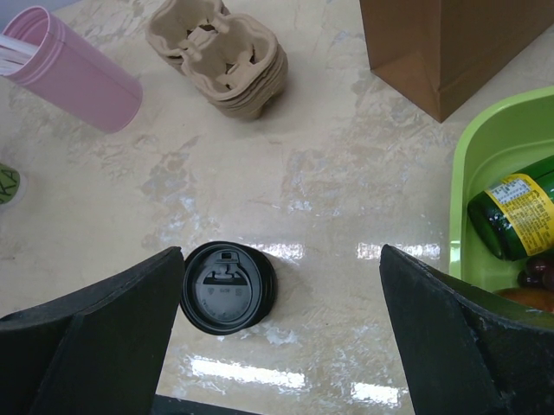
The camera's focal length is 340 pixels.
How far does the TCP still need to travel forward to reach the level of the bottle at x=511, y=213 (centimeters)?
8.4 cm.
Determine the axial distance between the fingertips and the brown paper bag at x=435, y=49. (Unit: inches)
7.8 in.
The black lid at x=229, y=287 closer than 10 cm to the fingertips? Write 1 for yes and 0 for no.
0
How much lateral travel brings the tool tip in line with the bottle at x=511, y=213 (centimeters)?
Right: 17.6 cm.
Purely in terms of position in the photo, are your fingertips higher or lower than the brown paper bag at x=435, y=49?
Lower.
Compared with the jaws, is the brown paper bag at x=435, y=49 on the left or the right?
Right.
